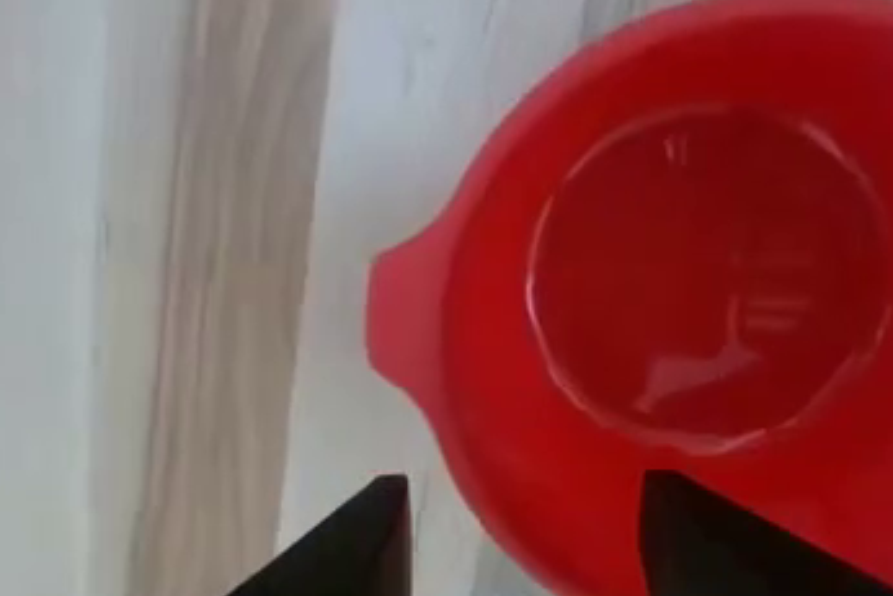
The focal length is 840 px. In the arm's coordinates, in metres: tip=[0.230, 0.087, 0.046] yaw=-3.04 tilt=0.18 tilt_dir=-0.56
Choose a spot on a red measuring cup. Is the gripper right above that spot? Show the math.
Red measuring cup: pixel (803, 274)
Where the gripper would land: (539, 397)
Error right in the picture: about 0.048 m
Error up in the picture: about 0.024 m
Picture right, in the arm's axes = (cos(yaw), sin(yaw)) = (cos(-3.04), sin(-3.04)) = (-0.995, -0.101)
Picture up, in the arm's axes = (-sin(yaw), cos(yaw)) = (0.101, -0.995)
Move = error right * picture right + error up * picture up = 0.048 * (-0.995, -0.101) + 0.024 * (0.101, -0.995) = (-0.045, -0.029) m
Target = tip + move = (0.230, 0.087) + (-0.045, -0.029) = (0.185, 0.058) m
Distance to move = sqrt((-0.045)^2 + (-0.029)^2) = 0.054 m
Lined up (within 0.02 m)? 0.054 >= 0.02, so no
